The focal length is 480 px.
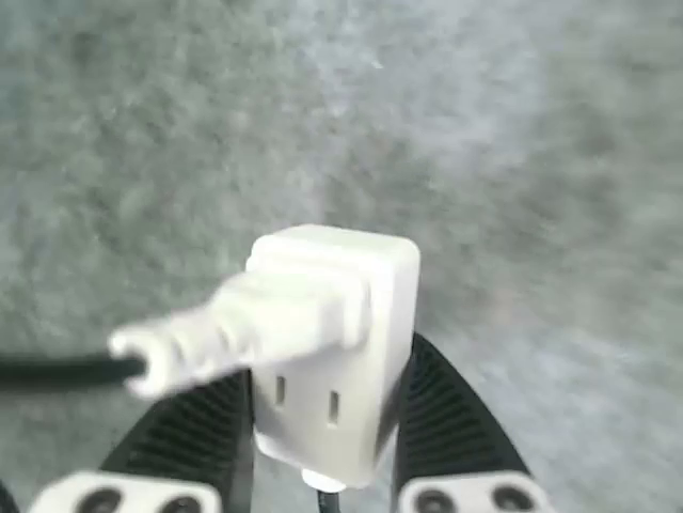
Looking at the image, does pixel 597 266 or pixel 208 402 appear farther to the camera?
pixel 597 266

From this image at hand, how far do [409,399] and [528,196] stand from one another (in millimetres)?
61

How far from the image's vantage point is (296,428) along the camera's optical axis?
4.20 inches

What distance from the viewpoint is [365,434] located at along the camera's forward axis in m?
0.102

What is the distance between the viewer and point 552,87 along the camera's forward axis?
109 millimetres

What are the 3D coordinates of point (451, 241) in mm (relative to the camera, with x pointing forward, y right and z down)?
(130, 31, -3)

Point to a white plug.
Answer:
(268, 322)

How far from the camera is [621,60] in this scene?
106mm

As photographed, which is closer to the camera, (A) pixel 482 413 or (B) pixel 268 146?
(A) pixel 482 413

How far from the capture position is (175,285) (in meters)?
0.141

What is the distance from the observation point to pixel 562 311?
0.461 ft

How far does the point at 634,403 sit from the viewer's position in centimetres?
15.8

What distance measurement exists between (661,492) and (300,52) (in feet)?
0.660

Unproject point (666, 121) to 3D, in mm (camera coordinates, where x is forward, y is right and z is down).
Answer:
(113, 77, -30)

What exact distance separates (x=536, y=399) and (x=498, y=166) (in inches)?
3.28

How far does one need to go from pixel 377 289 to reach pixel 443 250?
0.041 meters

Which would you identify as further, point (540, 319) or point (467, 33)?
point (540, 319)

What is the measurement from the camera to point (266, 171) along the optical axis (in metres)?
0.123
